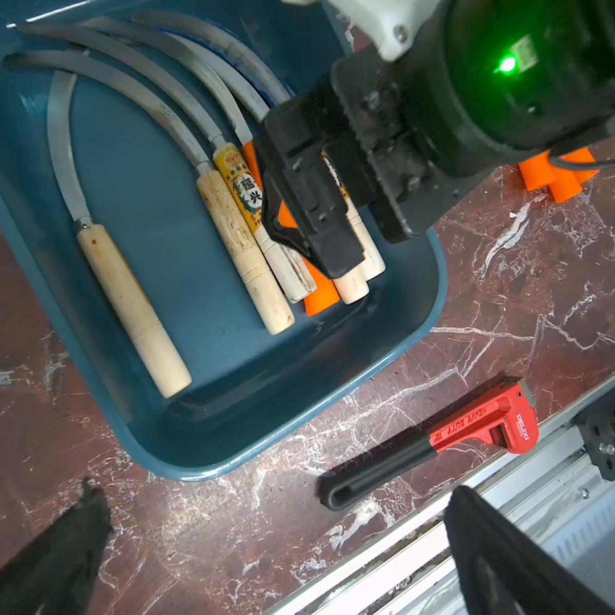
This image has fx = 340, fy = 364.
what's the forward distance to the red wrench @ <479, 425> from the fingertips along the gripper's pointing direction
Around 17.3 centimeters

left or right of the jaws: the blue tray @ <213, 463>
Left

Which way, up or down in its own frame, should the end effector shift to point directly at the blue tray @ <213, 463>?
Down

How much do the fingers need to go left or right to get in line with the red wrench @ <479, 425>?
18.6 centimeters right

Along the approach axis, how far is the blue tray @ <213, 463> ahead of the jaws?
Around 8.1 centimeters

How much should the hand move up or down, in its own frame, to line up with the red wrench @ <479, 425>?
14.6 centimeters down

